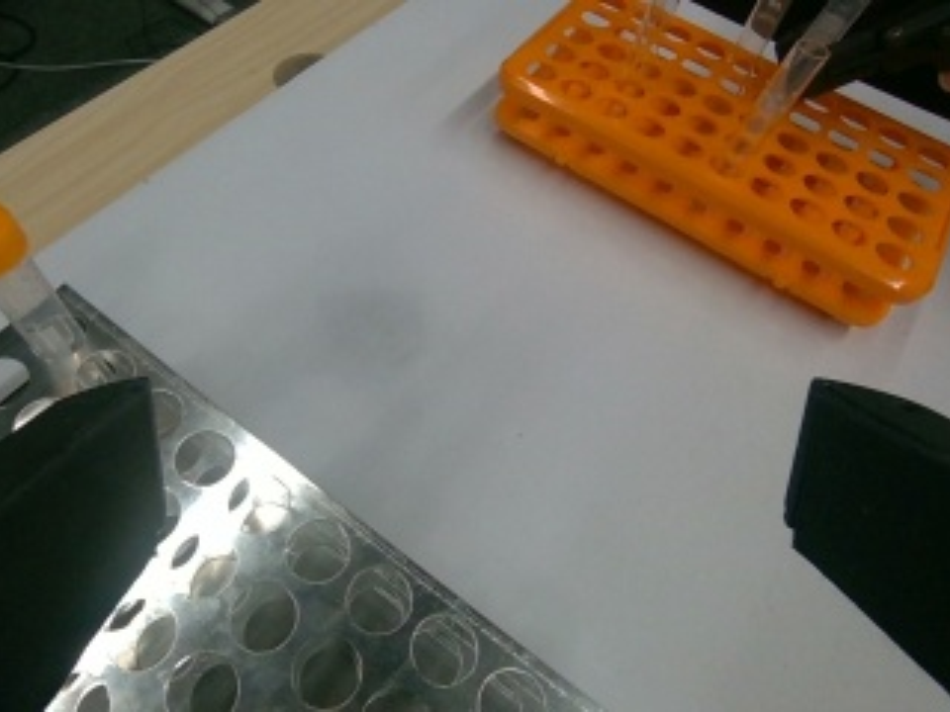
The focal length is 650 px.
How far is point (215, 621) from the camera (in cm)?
18.0
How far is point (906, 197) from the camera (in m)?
0.34
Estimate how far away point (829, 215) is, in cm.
32.1
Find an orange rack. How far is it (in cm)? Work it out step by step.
Position in the image: (829, 215)
Endpoints: (522, 47), (942, 257)
Size in pixels = sqrt((942 - 522)**2 + (257 - 47)**2) = 470 px
Physical size ~ 24.0 cm
Distance = focal length * physical size / size in pixels = 650 * 24.0 / 470 = 33.2 cm
